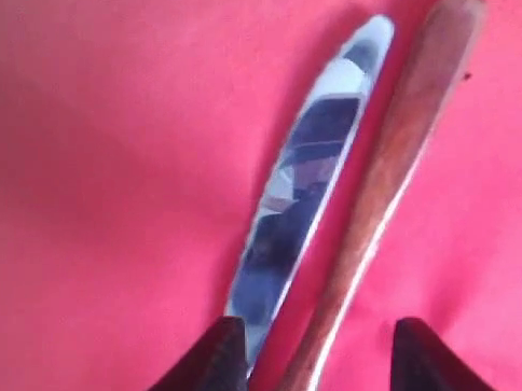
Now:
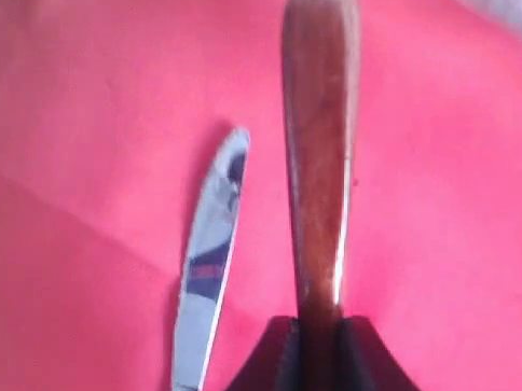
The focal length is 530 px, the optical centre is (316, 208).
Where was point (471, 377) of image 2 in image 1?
out of view
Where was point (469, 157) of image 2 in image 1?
out of view
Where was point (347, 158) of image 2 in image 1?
moved
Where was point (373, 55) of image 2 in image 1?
out of view
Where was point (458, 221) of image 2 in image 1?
out of view
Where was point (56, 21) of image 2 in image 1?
out of view
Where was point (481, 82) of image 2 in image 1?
out of view
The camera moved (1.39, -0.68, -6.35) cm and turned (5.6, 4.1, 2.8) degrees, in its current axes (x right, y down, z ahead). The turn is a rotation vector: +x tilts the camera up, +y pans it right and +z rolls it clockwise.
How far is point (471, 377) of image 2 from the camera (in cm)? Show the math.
Match in image 1: out of view, so can't triangulate
Estimated depth ≈ 21.2 cm
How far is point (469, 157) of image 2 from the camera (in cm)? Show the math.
Match in image 1: out of view, so can't triangulate
Estimated depth ≈ 20.5 cm
